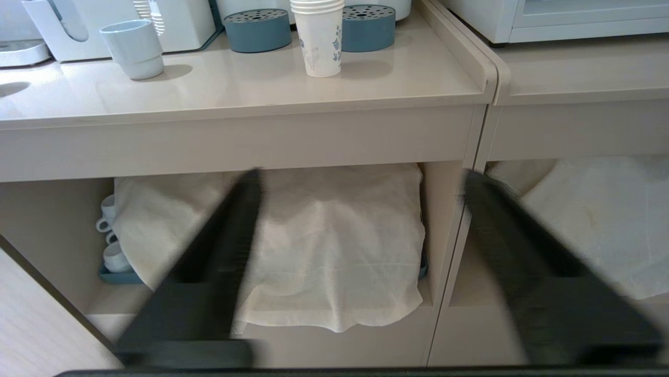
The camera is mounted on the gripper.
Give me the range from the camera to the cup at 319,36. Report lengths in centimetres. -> 45.4
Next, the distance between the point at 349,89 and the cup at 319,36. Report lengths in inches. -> 3.2
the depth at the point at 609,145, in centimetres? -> 46.8
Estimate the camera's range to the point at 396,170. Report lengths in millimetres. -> 752
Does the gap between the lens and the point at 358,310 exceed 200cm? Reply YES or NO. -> NO.
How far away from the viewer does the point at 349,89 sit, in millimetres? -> 458
